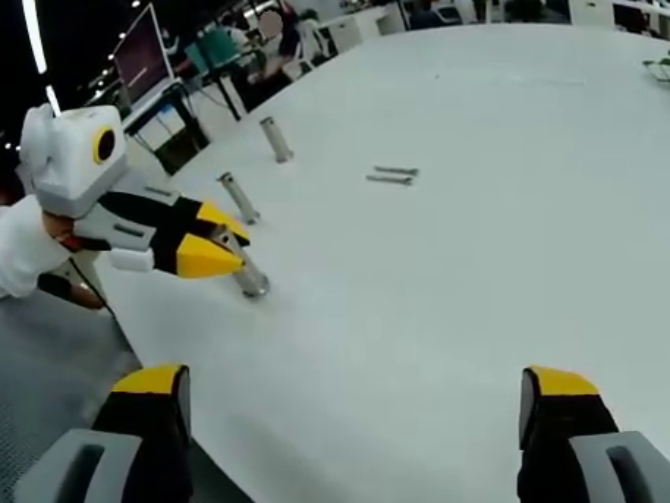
What depth does the camera see pixel (411, 219) at, in millimeters?
Answer:
248 millimeters
What distance separates pixel (493, 172) from the camera, in millimeters?
Answer:
249 millimeters
Compute the depth of pixel (381, 235) in camera coordinates. [millimeters]
Answer:
248 millimeters
Range to pixel (370, 274), in millimeters?
Answer:
225 millimeters
So how far away from us is pixel (521, 267) in this picture, in millimeters?
Answer:
179 millimeters
